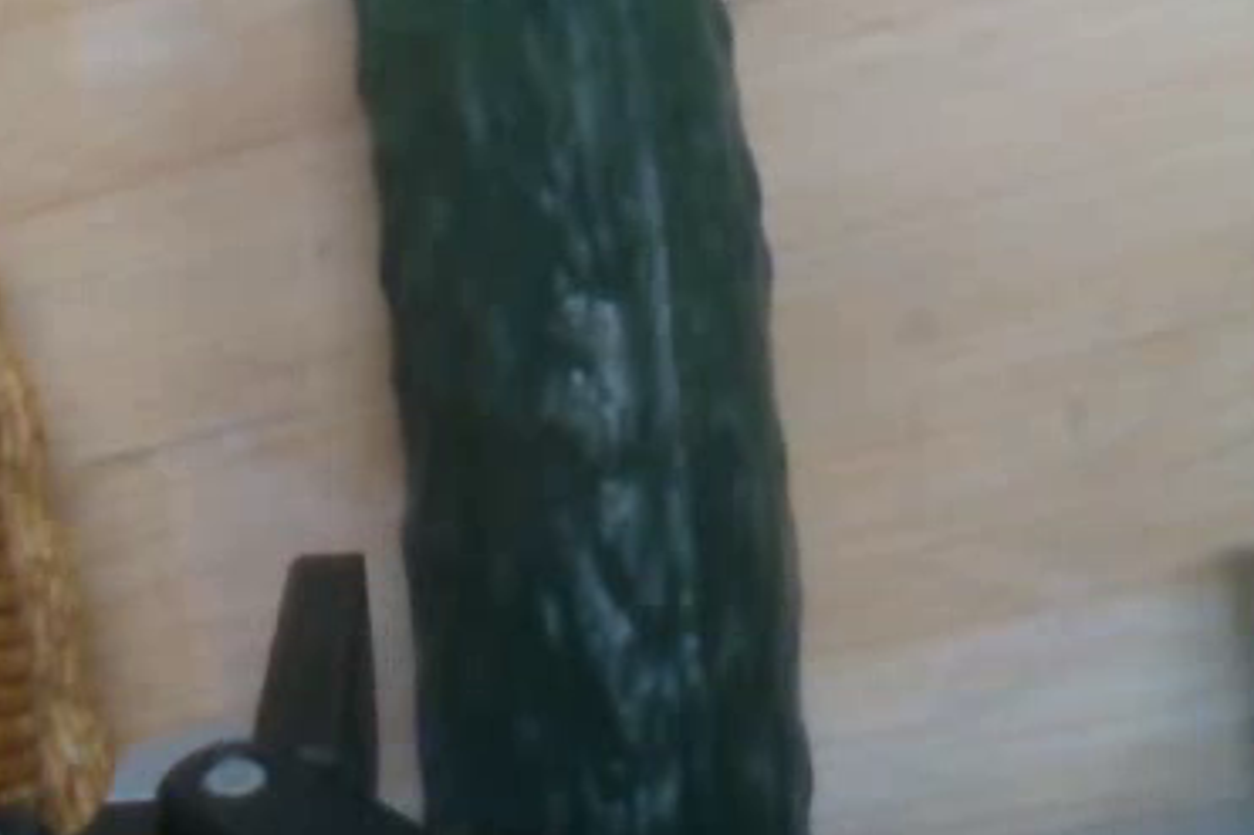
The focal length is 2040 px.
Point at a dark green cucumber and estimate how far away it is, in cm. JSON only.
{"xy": [569, 204], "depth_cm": 19.4}
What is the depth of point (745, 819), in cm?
18.5
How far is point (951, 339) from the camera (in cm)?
21.3
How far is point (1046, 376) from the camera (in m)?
0.210
